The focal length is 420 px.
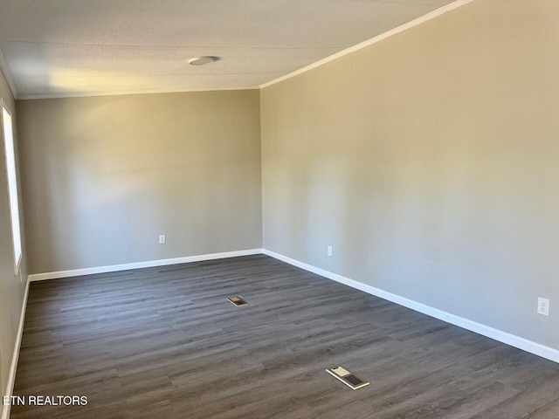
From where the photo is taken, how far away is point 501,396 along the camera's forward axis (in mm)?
2396

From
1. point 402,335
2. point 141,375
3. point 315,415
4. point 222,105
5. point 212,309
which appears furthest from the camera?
point 222,105

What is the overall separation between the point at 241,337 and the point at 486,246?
1975 millimetres

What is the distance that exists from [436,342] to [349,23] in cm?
250

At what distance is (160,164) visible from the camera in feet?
18.3

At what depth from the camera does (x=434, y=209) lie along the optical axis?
11.5ft

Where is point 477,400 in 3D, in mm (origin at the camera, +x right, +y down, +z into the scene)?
(1116, 1076, 2367)

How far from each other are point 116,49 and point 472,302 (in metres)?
3.39

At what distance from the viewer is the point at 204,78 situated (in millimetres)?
4793

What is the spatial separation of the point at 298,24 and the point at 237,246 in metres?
3.70

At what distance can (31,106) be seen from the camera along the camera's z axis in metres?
4.89

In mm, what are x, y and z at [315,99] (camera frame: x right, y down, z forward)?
(419, -1277, 4852)

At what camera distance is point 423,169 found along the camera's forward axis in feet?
11.7

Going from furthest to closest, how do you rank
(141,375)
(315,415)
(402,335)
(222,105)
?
(222,105) > (402,335) > (141,375) > (315,415)

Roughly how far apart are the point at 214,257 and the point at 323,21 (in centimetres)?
379

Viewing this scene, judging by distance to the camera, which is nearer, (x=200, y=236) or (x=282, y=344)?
(x=282, y=344)

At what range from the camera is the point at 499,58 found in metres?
2.92

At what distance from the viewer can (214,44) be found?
3361 millimetres

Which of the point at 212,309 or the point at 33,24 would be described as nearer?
the point at 33,24

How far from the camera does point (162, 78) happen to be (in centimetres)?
461

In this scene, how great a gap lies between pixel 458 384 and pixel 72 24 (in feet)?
10.7

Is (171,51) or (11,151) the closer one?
(171,51)

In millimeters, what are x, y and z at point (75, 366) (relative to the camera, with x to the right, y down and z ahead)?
(-1385, 1064, 2850)
